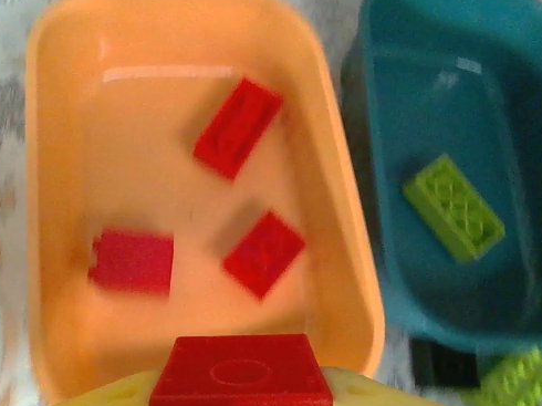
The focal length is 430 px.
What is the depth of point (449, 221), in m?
0.281
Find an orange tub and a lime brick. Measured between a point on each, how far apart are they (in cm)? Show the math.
Orange tub: at (60, 167), depth ≈ 23.8 cm
Lime brick: at (452, 205), depth ≈ 29.0 cm
Difference across the image ≈ 24.5 cm
Depth difference = 29.0 − 23.8 = 5.2 cm
Straight-line distance = √(difference across the image² + depth difference²) = √(24.5² + 5.2²) = 25.0 cm
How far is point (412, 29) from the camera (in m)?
0.322
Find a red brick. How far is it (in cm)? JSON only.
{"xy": [242, 405], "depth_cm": 7.3}
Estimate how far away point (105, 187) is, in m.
0.268
